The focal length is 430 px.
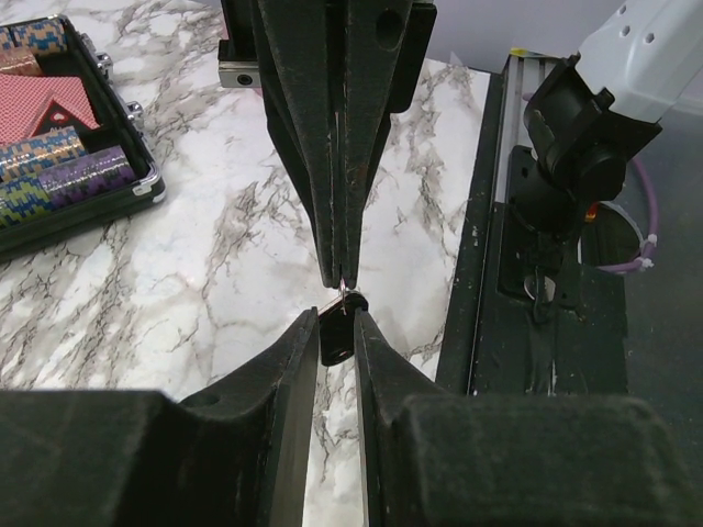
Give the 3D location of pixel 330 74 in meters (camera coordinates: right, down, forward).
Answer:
(-0.007, -0.056, 0.123)

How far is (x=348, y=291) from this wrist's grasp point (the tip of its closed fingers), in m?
0.012

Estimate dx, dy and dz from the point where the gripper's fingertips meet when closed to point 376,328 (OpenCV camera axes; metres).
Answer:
(0.013, -0.001, -0.023)

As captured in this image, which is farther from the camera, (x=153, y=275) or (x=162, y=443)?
(x=153, y=275)

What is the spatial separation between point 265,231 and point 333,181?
26.7 cm

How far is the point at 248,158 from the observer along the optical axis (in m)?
0.440

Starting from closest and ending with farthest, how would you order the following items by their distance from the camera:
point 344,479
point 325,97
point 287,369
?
1. point 287,369
2. point 325,97
3. point 344,479

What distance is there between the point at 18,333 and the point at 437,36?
59.9cm

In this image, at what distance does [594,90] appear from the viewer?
295 mm

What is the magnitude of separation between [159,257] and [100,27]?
384mm

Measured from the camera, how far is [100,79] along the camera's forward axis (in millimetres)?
424

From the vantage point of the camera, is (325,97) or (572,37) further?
(572,37)

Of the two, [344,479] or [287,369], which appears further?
[344,479]

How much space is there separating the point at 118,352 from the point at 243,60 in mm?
245

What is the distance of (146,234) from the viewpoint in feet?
1.234

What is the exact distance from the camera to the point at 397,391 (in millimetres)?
81

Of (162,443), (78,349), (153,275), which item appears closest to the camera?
(162,443)

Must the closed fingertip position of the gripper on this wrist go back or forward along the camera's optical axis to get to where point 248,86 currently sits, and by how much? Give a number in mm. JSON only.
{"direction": "forward", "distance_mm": 24}

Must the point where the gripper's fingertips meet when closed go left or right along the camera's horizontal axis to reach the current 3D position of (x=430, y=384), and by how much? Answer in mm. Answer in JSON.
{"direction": "right", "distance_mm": 22}

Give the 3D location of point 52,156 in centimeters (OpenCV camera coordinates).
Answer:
(-25.7, -9.5, 36.1)

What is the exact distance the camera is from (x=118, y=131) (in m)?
0.392

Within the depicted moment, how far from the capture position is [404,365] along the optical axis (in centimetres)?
9.7

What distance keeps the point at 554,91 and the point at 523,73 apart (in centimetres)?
29.3

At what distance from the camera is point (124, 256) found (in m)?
0.362

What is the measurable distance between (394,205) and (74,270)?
287 millimetres

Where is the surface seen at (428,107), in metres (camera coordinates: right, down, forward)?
(0.090, -0.195, 0.517)

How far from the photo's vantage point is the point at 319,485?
0.922 ft
